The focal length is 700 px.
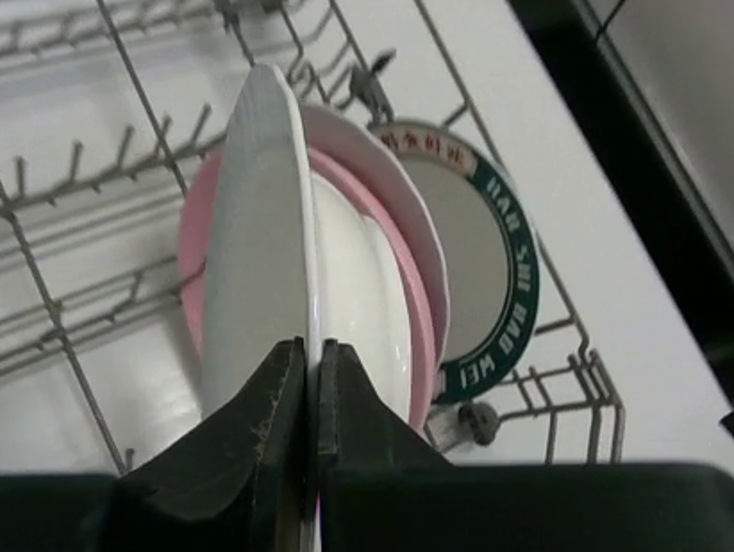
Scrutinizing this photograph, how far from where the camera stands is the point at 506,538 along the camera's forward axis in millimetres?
32

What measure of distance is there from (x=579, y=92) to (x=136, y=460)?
730 mm

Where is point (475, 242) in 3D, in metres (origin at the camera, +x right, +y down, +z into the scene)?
(0.062, -0.019, 0.405)

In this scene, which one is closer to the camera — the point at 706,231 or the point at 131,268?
the point at 131,268

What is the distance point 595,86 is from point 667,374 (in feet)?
1.351

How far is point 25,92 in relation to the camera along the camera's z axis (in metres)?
0.481

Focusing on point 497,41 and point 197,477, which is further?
point 497,41

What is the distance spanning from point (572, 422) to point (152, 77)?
17.08 inches

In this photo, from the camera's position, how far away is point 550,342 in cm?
60.2

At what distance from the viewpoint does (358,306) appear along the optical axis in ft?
0.540

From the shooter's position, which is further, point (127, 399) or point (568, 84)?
point (568, 84)

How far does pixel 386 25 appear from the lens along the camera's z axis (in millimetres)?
631

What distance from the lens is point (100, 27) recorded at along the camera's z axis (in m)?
0.513

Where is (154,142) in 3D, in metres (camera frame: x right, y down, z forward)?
(-0.157, -0.099, 0.510)

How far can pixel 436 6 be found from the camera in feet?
2.177

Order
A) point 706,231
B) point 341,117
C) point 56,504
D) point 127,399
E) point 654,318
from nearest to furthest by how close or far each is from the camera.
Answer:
1. point 56,504
2. point 341,117
3. point 127,399
4. point 654,318
5. point 706,231

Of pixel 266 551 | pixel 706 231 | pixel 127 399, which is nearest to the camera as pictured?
pixel 266 551

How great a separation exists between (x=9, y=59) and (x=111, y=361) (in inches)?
8.92

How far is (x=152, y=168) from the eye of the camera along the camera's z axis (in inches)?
19.81

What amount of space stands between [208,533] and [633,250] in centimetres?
68.5

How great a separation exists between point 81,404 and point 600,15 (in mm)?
758

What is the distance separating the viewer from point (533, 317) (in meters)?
0.391

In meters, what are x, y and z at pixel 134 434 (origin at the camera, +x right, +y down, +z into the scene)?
(-0.150, 0.103, 0.448)
